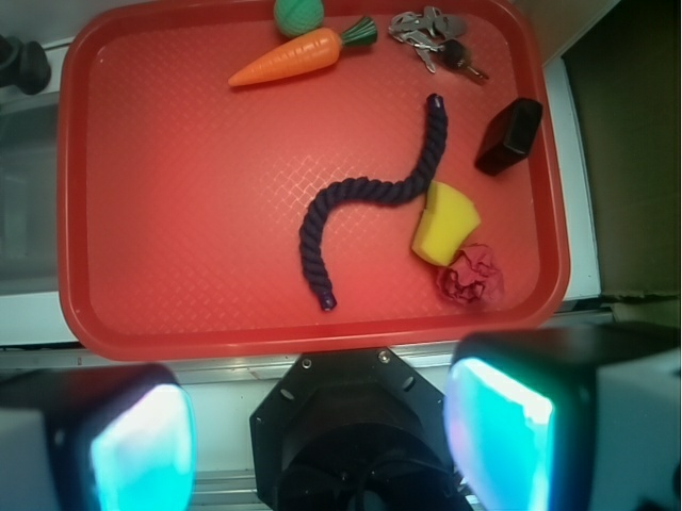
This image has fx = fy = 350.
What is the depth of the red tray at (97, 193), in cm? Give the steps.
True size ≈ 41.6 cm
Edge pixels: (58, 185), (555, 160)
Size in pixels = √((555 − 58)² + (185 − 160)²) = 498 px
Distance = focal length × true size ÷ size in pixels = 350 × 41.6 ÷ 498 = 29.2 cm
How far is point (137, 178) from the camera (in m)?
0.295
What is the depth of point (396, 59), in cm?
30.5
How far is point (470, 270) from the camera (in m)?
0.271
